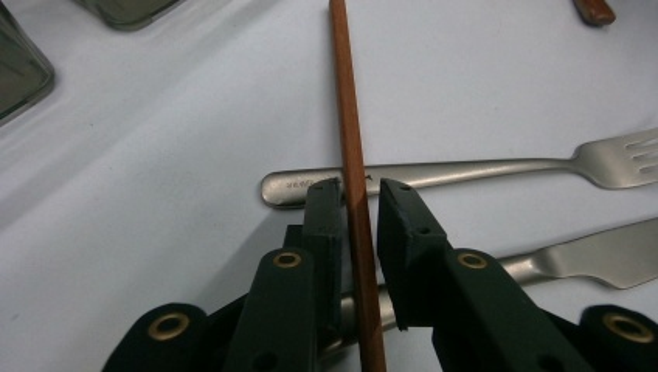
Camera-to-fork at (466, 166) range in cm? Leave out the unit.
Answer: 13.1
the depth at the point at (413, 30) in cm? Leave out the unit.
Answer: 16.2
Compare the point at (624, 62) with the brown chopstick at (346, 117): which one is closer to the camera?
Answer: brown chopstick at (346, 117)
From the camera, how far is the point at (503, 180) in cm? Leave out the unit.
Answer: 13.4
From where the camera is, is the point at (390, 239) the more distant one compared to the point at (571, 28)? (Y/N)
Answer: N
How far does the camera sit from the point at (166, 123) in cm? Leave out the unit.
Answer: 12.2
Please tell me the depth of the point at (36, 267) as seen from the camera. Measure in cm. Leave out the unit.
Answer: 9.7
